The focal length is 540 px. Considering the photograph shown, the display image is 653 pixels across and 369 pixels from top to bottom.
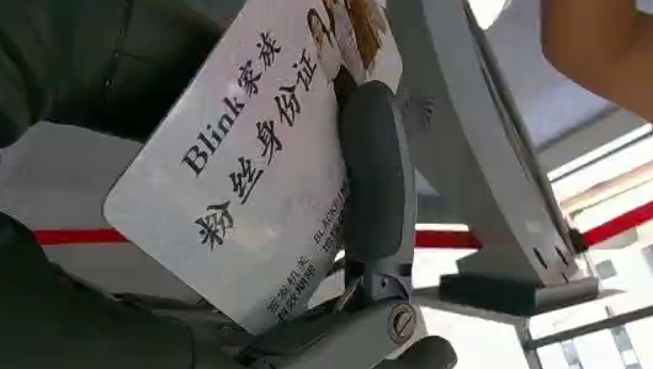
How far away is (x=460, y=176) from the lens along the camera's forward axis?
3.736 feet

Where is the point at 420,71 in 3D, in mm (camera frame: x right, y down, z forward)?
(221, -262, 1241)

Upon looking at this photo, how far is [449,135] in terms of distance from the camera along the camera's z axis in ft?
3.838

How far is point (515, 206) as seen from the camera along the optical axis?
110.9 cm

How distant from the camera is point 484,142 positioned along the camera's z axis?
3.861 feet

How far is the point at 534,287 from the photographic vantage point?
3.222 ft

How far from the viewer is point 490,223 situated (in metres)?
1.072

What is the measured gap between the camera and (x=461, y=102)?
1196 mm

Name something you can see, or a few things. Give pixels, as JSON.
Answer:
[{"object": "glossy rectangular card", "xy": [249, 145]}]

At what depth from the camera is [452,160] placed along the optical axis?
115.7 cm
